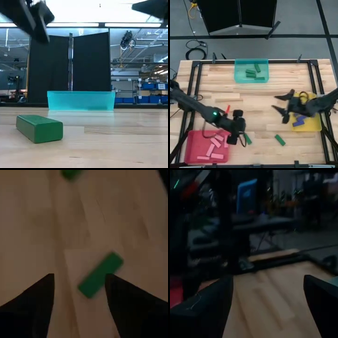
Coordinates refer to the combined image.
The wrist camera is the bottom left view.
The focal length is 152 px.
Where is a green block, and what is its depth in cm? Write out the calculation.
Location: (100, 275)
Edge pixels: (82, 294), (118, 255)
Span in pixels = √((118 − 82)² + (294 − 255)²) = 53 px
Real span ≈ 7.7 cm
Distance = focal length × real span / span in pixels = 152 × 7.7 / 53 = 22.1 cm
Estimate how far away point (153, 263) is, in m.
0.23
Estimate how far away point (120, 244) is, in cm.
24.3
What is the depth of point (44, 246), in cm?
24.7
